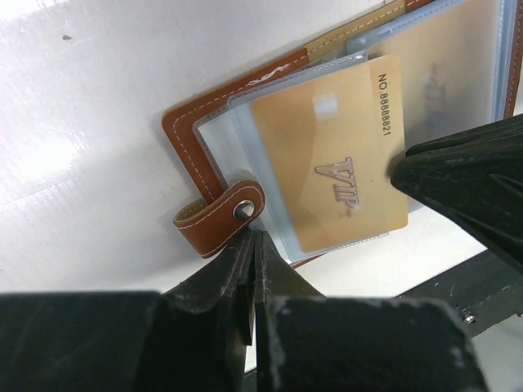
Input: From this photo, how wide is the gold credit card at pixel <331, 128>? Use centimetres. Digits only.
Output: 5.2
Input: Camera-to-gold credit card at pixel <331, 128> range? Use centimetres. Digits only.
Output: 12.0
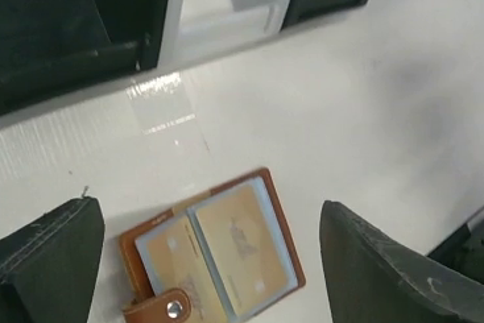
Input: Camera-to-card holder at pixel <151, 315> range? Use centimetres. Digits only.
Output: 29.8
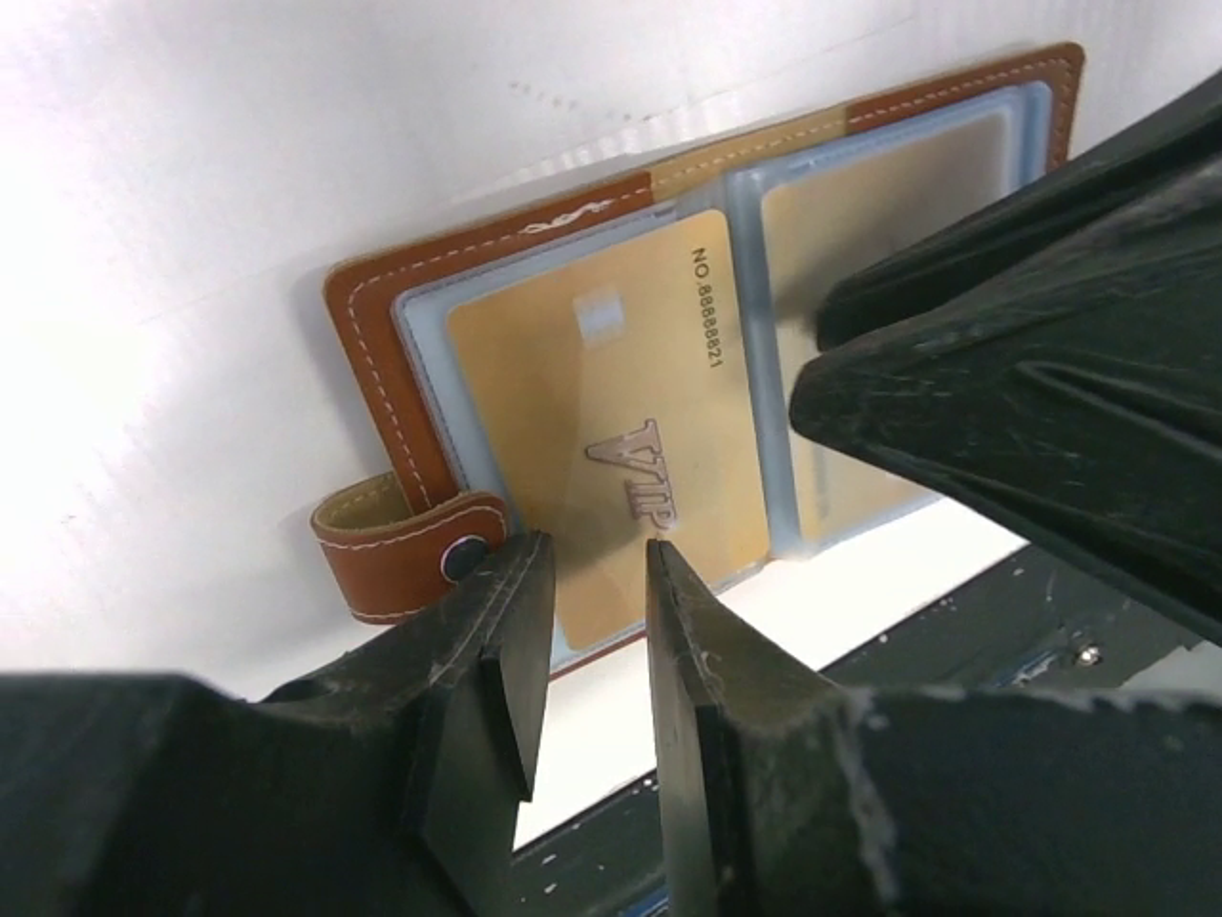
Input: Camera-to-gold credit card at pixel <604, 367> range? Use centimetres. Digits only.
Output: 13.7
